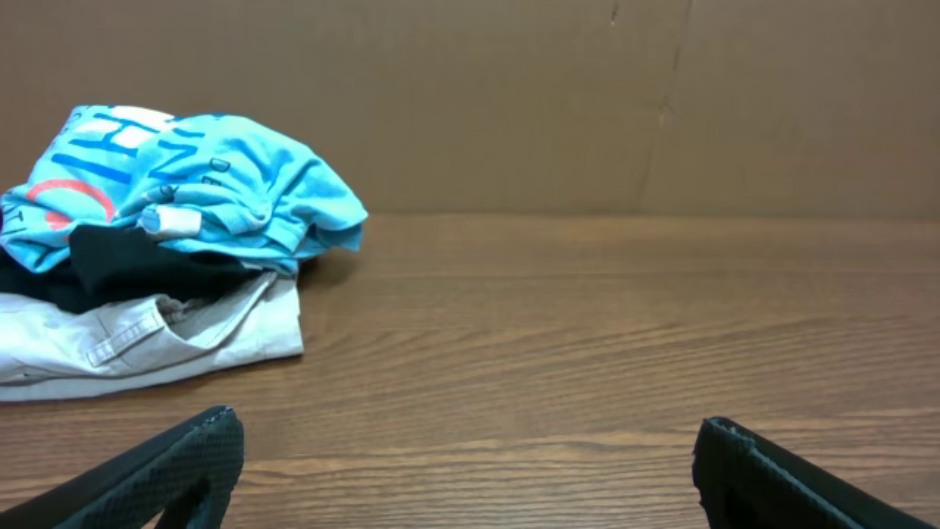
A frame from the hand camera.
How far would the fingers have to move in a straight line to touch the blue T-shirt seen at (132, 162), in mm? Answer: 385 millimetres
